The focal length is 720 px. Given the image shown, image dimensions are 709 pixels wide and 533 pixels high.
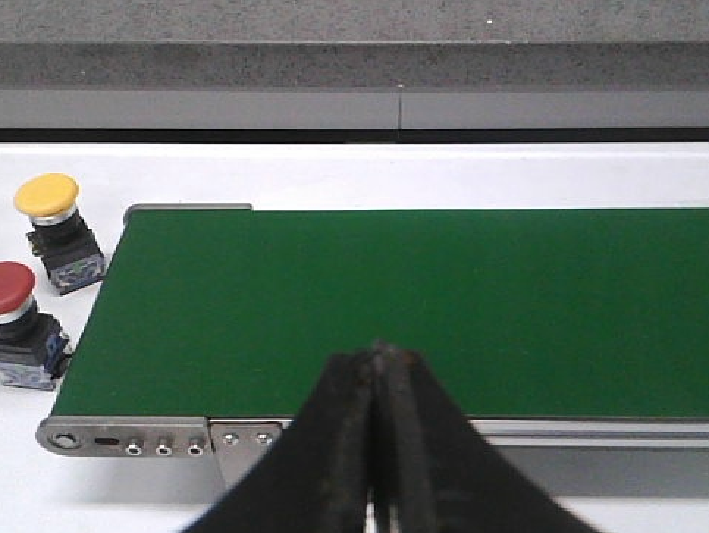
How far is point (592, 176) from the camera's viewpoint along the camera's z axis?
57.0cm

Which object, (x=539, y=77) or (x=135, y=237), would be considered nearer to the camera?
(x=135, y=237)

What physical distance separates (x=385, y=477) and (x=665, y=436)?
0.283m

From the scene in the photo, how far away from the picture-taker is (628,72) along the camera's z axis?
555mm

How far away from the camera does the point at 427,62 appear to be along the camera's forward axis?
551 millimetres

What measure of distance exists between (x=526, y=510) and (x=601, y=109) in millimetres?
569

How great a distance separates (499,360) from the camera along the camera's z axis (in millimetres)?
360

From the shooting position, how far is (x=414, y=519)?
0.242 feet

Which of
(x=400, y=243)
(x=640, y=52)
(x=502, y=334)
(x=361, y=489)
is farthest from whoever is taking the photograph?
(x=640, y=52)

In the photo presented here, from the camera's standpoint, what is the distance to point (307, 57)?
55.2 centimetres

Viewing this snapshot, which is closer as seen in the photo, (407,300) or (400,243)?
(407,300)

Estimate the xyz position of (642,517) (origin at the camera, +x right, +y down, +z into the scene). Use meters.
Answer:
(0.147, 0.128, 0.374)

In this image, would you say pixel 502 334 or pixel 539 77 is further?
pixel 539 77

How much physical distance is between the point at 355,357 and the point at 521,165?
500mm

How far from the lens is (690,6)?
568 millimetres

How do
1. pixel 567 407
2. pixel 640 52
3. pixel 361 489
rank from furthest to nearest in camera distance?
pixel 640 52, pixel 567 407, pixel 361 489

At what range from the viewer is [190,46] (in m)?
0.547

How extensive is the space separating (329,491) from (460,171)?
1.716ft

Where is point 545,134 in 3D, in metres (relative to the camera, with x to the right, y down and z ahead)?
(0.163, -0.113, 0.608)

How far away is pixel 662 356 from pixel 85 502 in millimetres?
305

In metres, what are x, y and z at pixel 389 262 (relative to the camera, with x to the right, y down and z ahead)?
(0.020, -0.003, 0.412)

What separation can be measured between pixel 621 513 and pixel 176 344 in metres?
0.244

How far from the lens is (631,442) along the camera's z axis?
1.134 ft
